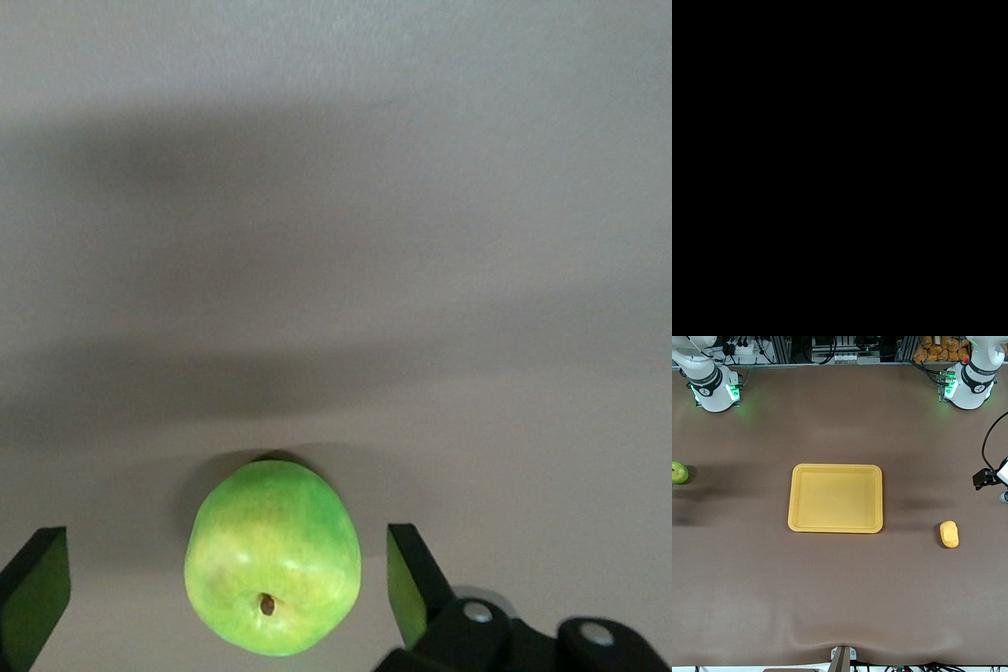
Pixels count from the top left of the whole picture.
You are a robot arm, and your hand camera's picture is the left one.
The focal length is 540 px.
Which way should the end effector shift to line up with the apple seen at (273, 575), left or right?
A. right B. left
A. right
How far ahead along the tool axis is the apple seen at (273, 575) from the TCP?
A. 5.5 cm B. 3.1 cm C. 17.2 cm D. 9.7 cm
A. 5.5 cm
